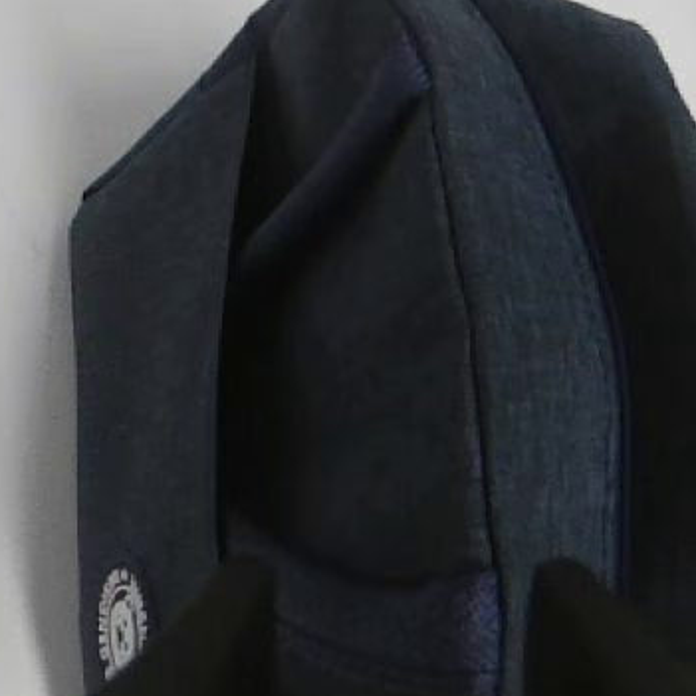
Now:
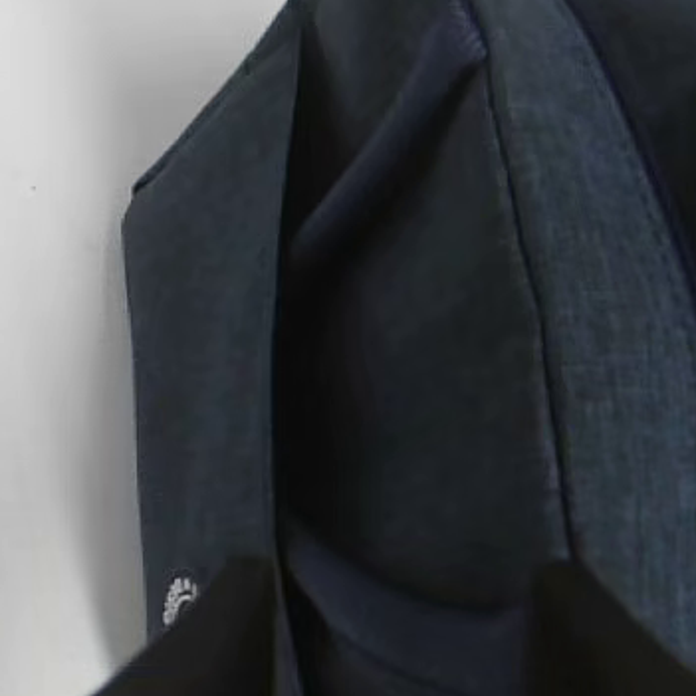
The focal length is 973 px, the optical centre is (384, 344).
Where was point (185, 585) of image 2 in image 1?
[123, 576]
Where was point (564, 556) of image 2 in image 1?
[482, 536]
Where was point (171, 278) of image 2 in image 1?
[119, 282]
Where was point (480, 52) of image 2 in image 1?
[425, 85]
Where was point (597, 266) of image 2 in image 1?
[522, 282]
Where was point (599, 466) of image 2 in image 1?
[517, 459]
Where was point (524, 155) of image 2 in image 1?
[460, 179]
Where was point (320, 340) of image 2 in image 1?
[264, 343]
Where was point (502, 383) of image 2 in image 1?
[434, 383]
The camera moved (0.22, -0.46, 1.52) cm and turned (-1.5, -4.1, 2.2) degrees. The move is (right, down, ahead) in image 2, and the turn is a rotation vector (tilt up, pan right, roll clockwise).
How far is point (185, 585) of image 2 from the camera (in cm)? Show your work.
Same point in image 1: (123, 576)
Lens distortion: small
Without the rotation = (123, 576) rotated by (1.5, 4.1, -2.2) degrees = (206, 554)
Shift in y = 554 - 585 = -31 px
Pixels from centre = 554 - 344 = 210 px
Depth = (focal length * move down - pixels from centre * move ahead) / shift = (973 * (-0.46) - 210 * 1.52) / (-31) = (-447.58 - 319.2) / (-31) = -766.78 / (-31) = 24.7 cm
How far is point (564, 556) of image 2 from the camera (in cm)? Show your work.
Same point in image 1: (482, 536)
Lens distortion: small
Without the rotation = (482, 536) rotated by (1.5, 4.1, -2.2) degrees = (559, 506)
Shift in y = 506 - 556 = -50 px
Pixels from centre = 506 - 344 = 162 px
Depth = (focal length * move down - pixels from centre * move ahead) / shift = (973 * (-0.46) - 162 * 1.52) / (-50) = (-447.58 - 246.24) / (-50) = -693.82 / (-50) = 13.9 cm
